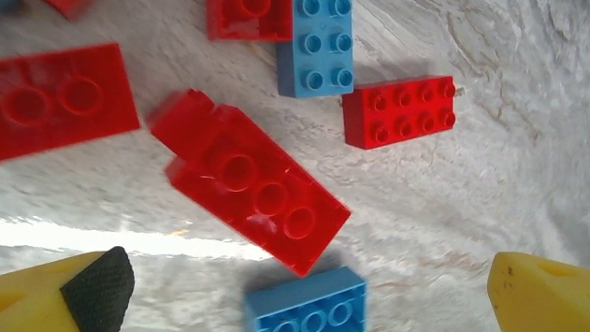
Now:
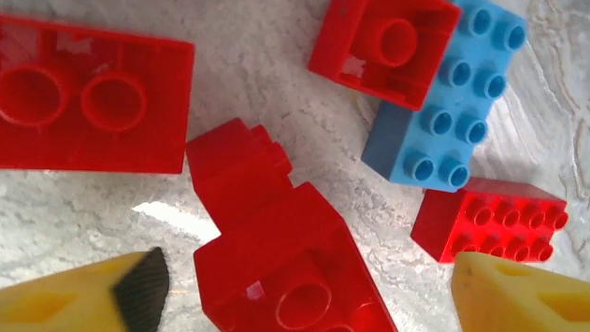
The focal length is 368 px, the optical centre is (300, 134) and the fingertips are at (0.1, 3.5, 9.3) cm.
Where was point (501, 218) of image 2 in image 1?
[398, 100]
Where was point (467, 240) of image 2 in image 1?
[379, 126]
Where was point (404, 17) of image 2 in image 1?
out of view
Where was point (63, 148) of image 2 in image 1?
[58, 133]
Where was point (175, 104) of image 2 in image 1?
[120, 85]
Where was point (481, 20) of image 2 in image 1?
out of view
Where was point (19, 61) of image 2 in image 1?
[12, 87]
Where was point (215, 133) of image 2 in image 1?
[162, 105]
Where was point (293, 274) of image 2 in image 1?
[222, 155]
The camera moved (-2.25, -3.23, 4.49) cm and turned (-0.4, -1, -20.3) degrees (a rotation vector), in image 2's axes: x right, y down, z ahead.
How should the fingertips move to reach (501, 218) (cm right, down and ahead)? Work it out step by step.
Match in image 1: (398, 100)
Lens distortion: small
With the camera's turn undone = (398, 100) rotated by (0.4, 1, 20.3) degrees = (411, 135)
Parallax in x = 411 − 501 = -90 px
Pixels from centre = 411 − 300 = 111 px
Depth = (focal length × move right − pixels from centre × move ahead) ÷ parallax = (368 × (-2.25) − 111 × 4.49) ÷ (-90) = (-828 − 498.39) ÷ (-90) = -1326.39 ÷ (-90) = 14.7 cm
Right of the camera = (x − centre x) × depth ÷ focal length = (501 − 300) × 14.7 ÷ 368 = 8.0 cm
Down from the camera = (y − centre y) × depth ÷ focal length = (218 − 134) × 14.7 ÷ 368 = 3.4 cm
Offset = (right, down, depth) − fingertips = (8.0, 3.4, 14.7) − (0.1, 3.5, 9.3) = (7.9, -0.1, 5.4) cm
Between the fingers? no
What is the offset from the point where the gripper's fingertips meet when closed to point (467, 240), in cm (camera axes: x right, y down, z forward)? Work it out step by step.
Match in image 1: (379, 126)
Lens distortion: small
With the camera's turn undone = (379, 126) rotated by (0.4, 1, 20.3) degrees = (384, 153)
Parallax in y = 153 − 240 = -87 px
Pixels from centre = 153 − 134 = 19 px
Depth = (focal length × move down − pixels from centre × move ahead) ÷ parallax = (368 × (-3.23) − 19 × 4.49) ÷ (-87) = (-1188.64 − 85.31) ÷ (-87) = -1273.95 ÷ (-87) = 14.6 cm
Right of the camera = (x − centre x) × depth ÷ focal length = (467 − 300) × 14.6 ÷ 368 = 6.6 cm
Down from the camera = (y − centre y) × depth ÷ focal length = (240 − 134) × 14.6 ÷ 368 = 4.2 cm
Offset = (right, down, depth) − fingertips = (6.6, 4.2, 14.6) − (0.1, 3.5, 9.3) = (6.5, 0.7, 5.3) cm
Between the fingers? no
